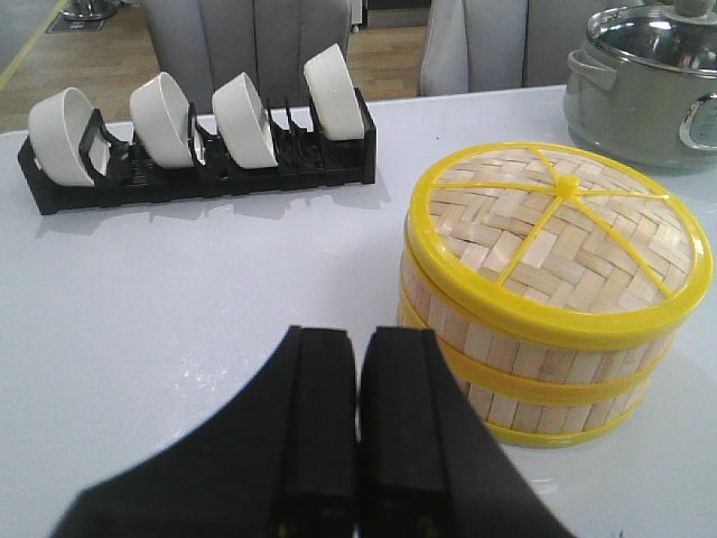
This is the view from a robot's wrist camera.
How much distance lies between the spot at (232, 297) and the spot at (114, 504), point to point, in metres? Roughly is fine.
0.50 m

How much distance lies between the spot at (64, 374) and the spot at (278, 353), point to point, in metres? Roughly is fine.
0.46 m

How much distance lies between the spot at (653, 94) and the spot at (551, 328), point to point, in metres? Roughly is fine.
0.46 m

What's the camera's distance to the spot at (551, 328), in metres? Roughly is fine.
0.35 m

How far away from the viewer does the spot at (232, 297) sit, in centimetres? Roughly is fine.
55 cm

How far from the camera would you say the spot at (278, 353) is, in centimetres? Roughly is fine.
10 cm

